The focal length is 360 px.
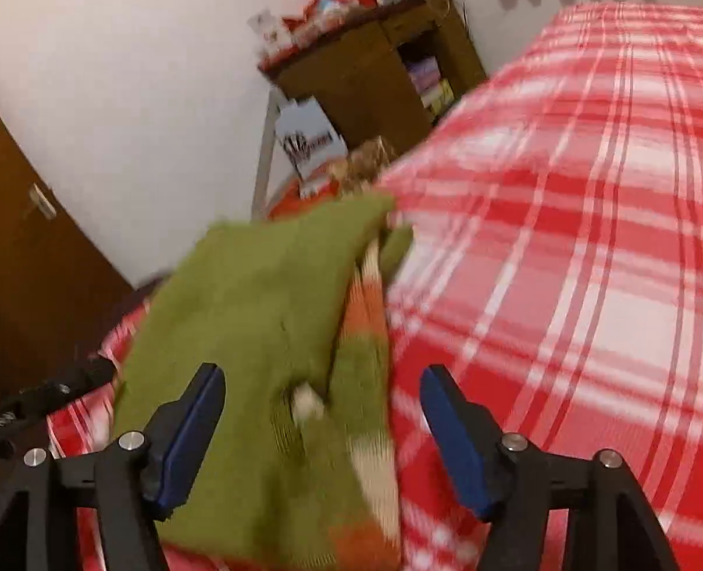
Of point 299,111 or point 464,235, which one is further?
point 299,111

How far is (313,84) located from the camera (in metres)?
1.304

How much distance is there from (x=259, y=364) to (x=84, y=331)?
4.108 feet

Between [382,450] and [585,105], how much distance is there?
31.5 cm

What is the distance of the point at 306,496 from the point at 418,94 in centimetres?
156.7

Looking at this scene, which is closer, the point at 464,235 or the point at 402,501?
the point at 402,501

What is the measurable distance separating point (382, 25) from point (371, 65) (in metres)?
0.238

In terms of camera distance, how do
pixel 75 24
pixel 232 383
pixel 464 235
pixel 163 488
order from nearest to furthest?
pixel 163 488
pixel 232 383
pixel 464 235
pixel 75 24

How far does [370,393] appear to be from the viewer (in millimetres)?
141

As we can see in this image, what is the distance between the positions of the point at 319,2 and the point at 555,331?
183.9cm

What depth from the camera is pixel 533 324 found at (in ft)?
0.436

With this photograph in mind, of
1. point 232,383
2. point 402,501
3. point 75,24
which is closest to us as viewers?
point 402,501

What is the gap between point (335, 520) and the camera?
10.5 cm

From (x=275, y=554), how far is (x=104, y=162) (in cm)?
142.5

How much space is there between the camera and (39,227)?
0.862 meters

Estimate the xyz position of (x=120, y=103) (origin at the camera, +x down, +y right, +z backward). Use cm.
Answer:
(-70.5, -87.7, -102.6)

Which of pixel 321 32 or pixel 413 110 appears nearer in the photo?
pixel 321 32

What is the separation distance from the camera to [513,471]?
0.215 ft

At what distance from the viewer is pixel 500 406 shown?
0.383 ft

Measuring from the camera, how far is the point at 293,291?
0.183 m

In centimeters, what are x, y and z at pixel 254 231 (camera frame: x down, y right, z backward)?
(-4.0, -7.2, -25.7)

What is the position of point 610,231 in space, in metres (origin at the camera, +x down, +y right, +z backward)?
(-0.026, 0.130, -0.141)

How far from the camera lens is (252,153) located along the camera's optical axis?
1446 millimetres
